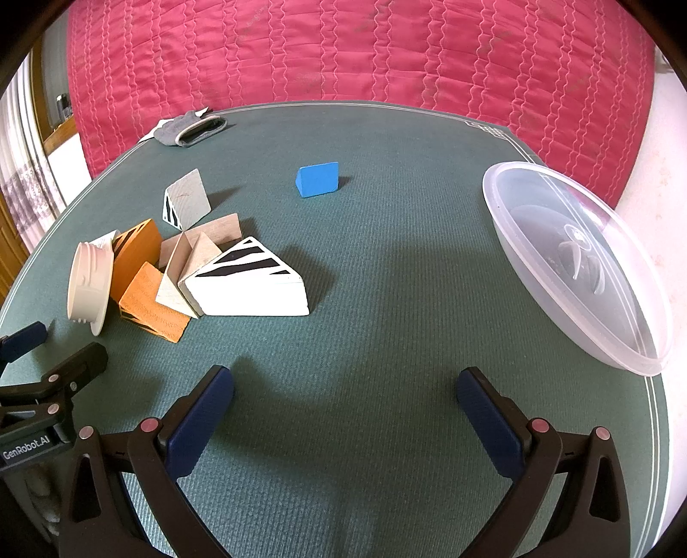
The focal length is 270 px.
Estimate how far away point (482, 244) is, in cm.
16.8
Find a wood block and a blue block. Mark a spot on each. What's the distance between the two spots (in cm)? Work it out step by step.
Wood block: pixel (139, 307), depth ~ 10.8 cm
Blue block: pixel (316, 179), depth ~ 18.6 cm
Offset across the image ~ 12.6 cm
Depth offset = 18.6 - 10.8 = 7.8 cm
Total distance = sqrt(offset across the image**2 + depth offset**2) = sqrt(12.6**2 + 7.8**2) = 14.8 cm
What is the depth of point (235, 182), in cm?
21.6
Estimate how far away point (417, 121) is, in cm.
34.0
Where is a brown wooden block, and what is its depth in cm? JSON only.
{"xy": [225, 229], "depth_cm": 15.3}
